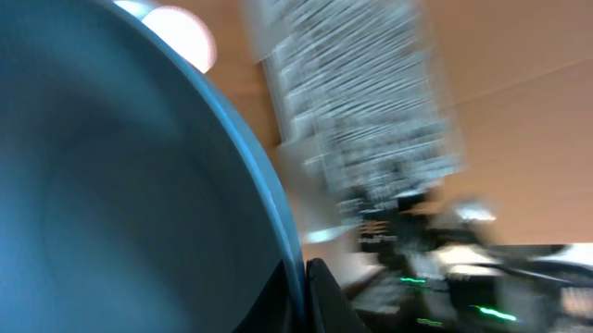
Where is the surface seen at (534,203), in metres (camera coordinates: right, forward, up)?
(0.584, 0.738, -0.089)

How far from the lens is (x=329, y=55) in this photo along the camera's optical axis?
1.878ft

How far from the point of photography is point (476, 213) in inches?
12.36

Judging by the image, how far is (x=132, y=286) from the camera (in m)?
0.133

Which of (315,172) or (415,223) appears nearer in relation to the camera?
(415,223)

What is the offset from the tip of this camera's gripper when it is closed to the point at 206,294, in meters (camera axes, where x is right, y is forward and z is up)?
(-0.037, 0.029, -0.019)

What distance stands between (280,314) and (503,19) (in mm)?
915

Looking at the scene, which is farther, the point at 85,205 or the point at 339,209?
the point at 339,209

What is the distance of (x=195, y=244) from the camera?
12.2 centimetres

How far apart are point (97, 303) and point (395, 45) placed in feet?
2.500

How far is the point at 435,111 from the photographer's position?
2.609 ft

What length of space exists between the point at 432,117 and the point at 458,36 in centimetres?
22.6

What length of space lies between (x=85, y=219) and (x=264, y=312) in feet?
0.362

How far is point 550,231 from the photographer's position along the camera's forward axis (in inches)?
28.51

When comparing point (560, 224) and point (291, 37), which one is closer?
point (291, 37)

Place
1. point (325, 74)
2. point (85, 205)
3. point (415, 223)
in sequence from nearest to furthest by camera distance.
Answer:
point (85, 205)
point (415, 223)
point (325, 74)

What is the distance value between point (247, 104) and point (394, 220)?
0.913ft

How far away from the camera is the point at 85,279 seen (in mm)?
135

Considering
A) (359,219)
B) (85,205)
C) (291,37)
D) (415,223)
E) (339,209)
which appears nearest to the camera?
(85,205)

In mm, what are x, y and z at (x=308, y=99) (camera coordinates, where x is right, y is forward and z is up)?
(16, 501, 113)

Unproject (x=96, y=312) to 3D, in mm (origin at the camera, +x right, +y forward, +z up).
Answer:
(-93, 138, -67)

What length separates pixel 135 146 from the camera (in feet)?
0.380

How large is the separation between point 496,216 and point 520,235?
68mm

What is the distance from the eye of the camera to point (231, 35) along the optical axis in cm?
47.1

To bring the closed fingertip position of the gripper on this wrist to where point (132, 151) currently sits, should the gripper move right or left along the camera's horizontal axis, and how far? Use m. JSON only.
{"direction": "left", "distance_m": 0.064}

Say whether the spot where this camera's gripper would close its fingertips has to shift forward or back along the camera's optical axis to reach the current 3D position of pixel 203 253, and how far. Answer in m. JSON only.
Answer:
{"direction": "forward", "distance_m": 0.027}

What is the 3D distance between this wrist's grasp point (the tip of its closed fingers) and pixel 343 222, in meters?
0.362
